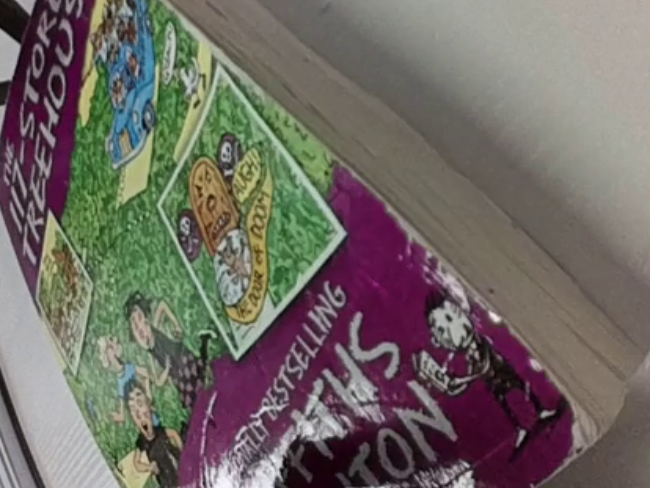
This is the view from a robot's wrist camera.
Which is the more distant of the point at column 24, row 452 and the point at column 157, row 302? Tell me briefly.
It's the point at column 24, row 452.
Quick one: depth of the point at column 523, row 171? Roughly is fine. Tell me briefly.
Roughly 91 millimeters.
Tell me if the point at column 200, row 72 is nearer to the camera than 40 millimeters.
No.
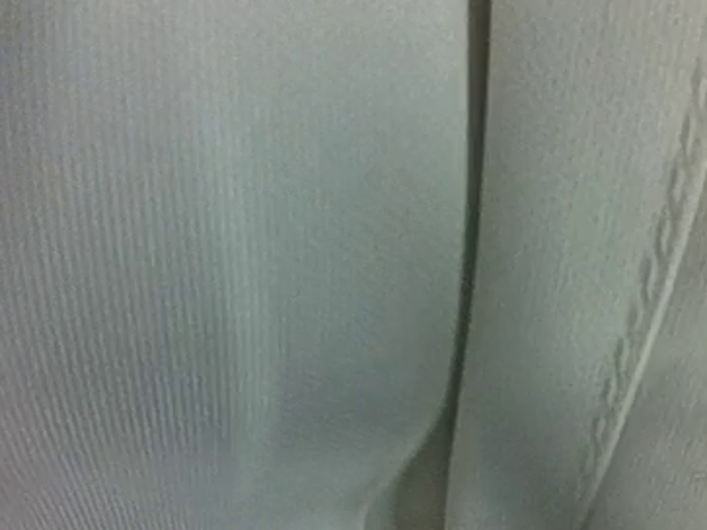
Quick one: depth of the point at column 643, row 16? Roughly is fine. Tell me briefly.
Roughly 60 millimeters.
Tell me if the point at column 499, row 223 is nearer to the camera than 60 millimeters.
No.
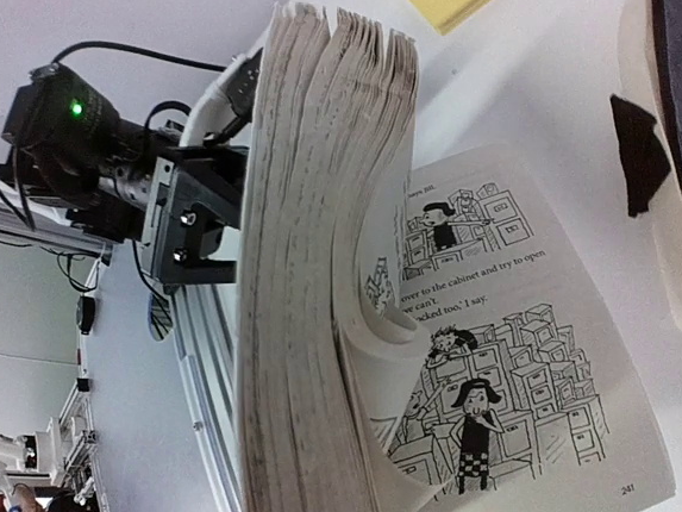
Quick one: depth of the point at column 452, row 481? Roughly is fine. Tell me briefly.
Roughly 208 millimeters.
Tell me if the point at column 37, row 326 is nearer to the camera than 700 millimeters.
No.
